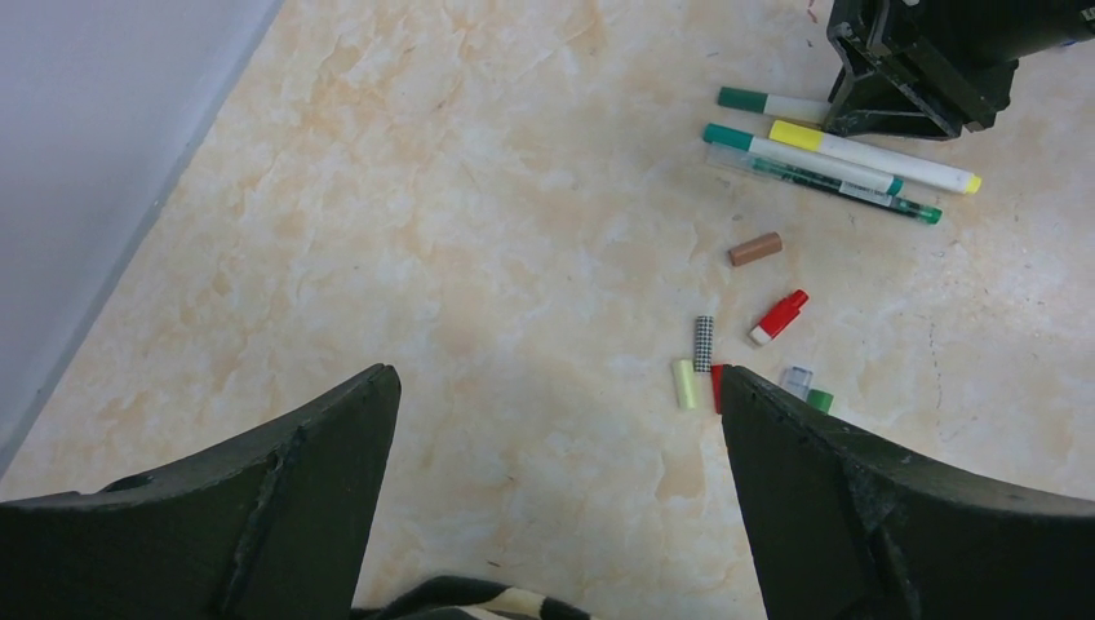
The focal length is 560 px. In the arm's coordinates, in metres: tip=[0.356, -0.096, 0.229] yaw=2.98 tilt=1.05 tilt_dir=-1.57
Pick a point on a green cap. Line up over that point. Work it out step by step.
Green cap: at (743, 100)
Spot straight below the gripper: (647, 391)
Error right in the picture ~ 0.068 m
Error up in the picture ~ 0.188 m
Picture right, in the arm's axes = (cos(yaw), sin(yaw)) = (cos(2.98), sin(2.98)) = (-0.987, 0.161)
Picture up, in the arm's axes = (-sin(yaw), cos(yaw)) = (-0.161, -0.987)
Move = error right * picture right + error up * picture up = 0.068 * (-0.987, 0.161) + 0.188 * (-0.161, -0.987) = (-0.097, -0.175) m
Goal = tip + move = (0.356, -0.096) + (-0.097, -0.175) = (0.259, -0.271) m
Length of the move = sqrt((-0.097)**2 + (-0.175)**2) = 0.200 m
Lined up before moving (within 0.02 m)? 0.200 >= 0.02, so no
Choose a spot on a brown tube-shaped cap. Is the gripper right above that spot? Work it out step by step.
Brown tube-shaped cap: at (766, 246)
Spot straight below the gripper: (647, 391)
Error right in the picture ~ 0.076 m
Error up in the picture ~ 0.088 m
Picture right, in the arm's axes = (cos(yaw), sin(yaw)) = (cos(2.98), sin(2.98)) = (-0.987, 0.161)
Picture up, in the arm's axes = (-sin(yaw), cos(yaw)) = (-0.161, -0.987)
Move = error right * picture right + error up * picture up = 0.076 * (-0.987, 0.161) + 0.088 * (-0.161, -0.987) = (-0.089, -0.075) m
Goal = tip + move = (0.356, -0.096) + (-0.089, -0.075) = (0.267, -0.171) m
Length of the move = sqrt((-0.089)**2 + (-0.075)**2) = 0.116 m
Lined up (within 0.02 m)? 0.116 >= 0.02, so no
